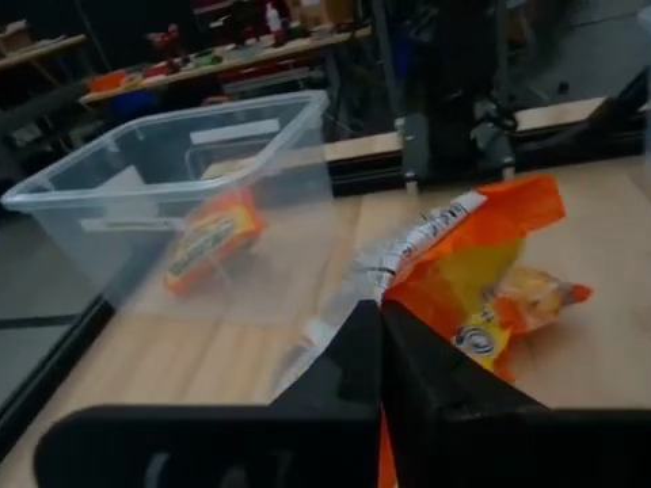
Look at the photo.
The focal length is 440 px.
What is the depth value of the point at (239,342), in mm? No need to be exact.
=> The point at (239,342) sits about 378mm away.
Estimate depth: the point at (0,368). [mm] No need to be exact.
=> The depth is 1896mm.
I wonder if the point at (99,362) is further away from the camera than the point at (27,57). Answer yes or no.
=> No
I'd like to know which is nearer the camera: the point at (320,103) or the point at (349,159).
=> Should be the point at (320,103).
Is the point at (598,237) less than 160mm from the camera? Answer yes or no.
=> No
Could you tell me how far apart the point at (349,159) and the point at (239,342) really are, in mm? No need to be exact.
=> The distance is about 312mm.
